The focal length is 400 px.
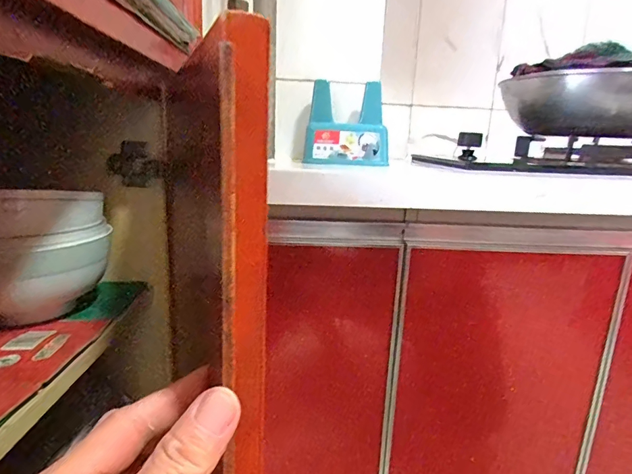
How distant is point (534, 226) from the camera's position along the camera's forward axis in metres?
0.595

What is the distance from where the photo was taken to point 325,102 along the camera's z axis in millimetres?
615

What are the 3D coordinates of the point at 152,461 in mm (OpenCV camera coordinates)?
(-68, 94, 169)

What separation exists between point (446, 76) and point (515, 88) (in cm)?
37.0

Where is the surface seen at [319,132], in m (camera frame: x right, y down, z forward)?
(0.005, -0.150, 0.582)

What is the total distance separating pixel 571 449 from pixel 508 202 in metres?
0.503

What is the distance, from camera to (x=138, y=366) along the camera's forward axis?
0.462 m

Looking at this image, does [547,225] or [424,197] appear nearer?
[547,225]

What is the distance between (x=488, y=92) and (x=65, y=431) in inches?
41.03

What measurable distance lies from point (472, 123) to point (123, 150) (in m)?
0.817

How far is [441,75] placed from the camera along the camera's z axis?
1017 mm

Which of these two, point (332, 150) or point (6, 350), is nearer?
point (6, 350)

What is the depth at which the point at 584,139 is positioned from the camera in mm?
681

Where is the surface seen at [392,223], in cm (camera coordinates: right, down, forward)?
(11.0, -2.0, 58.2)

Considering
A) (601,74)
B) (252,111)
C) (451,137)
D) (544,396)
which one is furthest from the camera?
(451,137)

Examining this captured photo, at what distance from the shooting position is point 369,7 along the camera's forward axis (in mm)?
662

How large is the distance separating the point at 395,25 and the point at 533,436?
36.79 inches

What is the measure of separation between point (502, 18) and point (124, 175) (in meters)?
0.799

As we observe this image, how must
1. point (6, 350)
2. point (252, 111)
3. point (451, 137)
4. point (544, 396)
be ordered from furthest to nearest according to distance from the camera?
point (451, 137), point (544, 396), point (6, 350), point (252, 111)

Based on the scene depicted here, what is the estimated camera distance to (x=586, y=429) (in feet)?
2.578

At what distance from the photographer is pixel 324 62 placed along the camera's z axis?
2.668 ft

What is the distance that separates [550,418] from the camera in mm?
803
